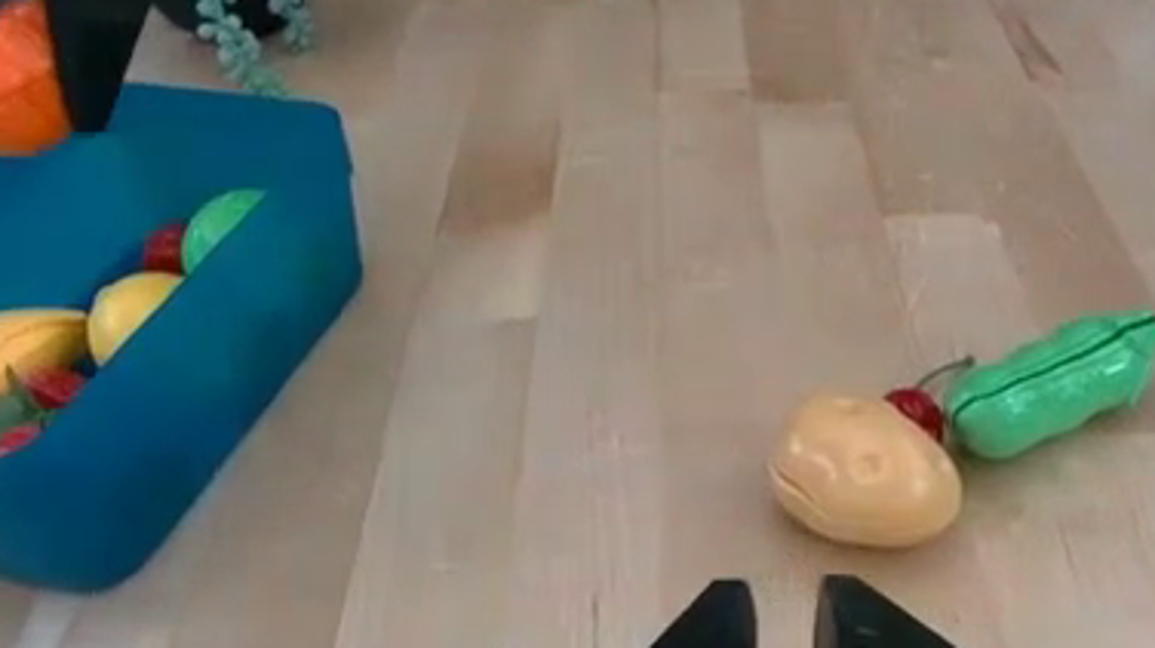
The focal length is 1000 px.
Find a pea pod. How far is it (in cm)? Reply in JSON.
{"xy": [1024, 397], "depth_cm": 30.2}
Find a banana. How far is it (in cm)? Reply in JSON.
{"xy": [26, 342], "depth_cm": 33.3}
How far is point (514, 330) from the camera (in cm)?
37.3
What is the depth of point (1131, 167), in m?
0.438
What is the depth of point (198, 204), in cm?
39.6
